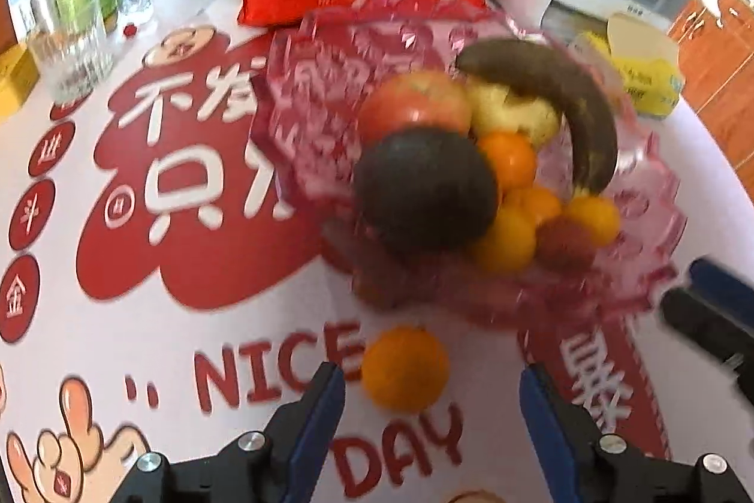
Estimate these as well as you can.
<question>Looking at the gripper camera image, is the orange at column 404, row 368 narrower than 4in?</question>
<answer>Yes.</answer>
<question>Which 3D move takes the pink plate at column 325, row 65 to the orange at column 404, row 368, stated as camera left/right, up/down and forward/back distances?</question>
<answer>Right: 2.2in, down: 6.8in, back: 1.9in.</answer>
